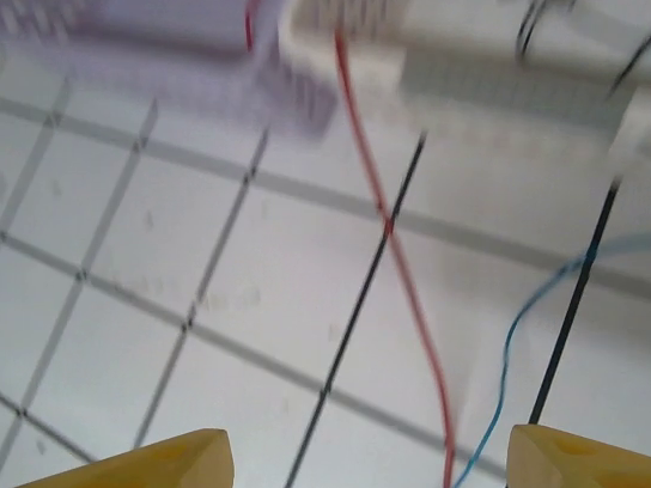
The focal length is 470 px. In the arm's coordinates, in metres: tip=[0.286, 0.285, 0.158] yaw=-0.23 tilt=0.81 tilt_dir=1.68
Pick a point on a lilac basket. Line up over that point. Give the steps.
Lilac basket: pixel (169, 42)
Going straight down, the gripper lands at: (468, 430)
Error right in the image ≈ -0.190 m
Error up in the image ≈ 0.270 m
Image right, in the arm's axes = (cos(yaw), sin(yaw)) = (cos(-0.23), sin(-0.23)) = (0.974, -0.228)
Image up, in the arm's axes = (-sin(yaw), cos(yaw)) = (0.228, 0.974)
Move = error right × image right + error up × image up = -0.190 × (0.974, -0.228) + 0.270 × (0.228, 0.974) = (-0.123, 0.306) m
Goal = tip + move = (0.286, 0.285) + (-0.123, 0.306) = (0.163, 0.591) m
Distance to move = √((-0.123)² + 0.306²) = 0.330 m
Lined up before the move (within 0.02 m)? 0.330 ≥ 0.02, so no
